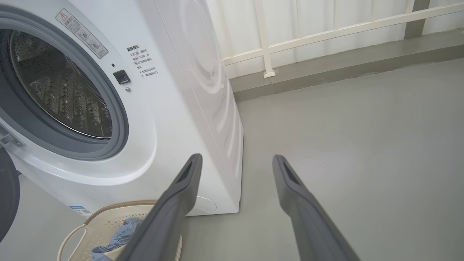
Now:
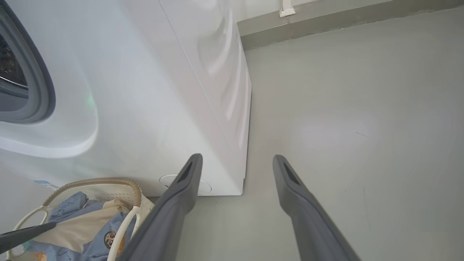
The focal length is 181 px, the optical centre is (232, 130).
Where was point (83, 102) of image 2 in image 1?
[144, 148]
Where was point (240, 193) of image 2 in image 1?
[237, 210]
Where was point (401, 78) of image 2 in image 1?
[350, 125]
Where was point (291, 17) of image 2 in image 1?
[272, 79]
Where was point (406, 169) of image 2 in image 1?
[350, 190]
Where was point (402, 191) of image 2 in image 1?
[347, 205]
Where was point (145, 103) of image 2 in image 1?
[185, 149]
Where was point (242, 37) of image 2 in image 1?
[234, 92]
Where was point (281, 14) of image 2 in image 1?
[265, 76]
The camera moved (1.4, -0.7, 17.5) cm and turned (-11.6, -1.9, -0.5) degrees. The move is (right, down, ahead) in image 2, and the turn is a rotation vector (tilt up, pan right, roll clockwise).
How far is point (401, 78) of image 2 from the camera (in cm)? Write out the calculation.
In image 1: (350, 125)
Lens distortion: too large to triangulate
Estimated depth ≈ 47.6 cm
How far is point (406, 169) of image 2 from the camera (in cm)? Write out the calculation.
In image 1: (350, 190)
Lens distortion: too large to triangulate
Estimated depth ≈ 32.9 cm
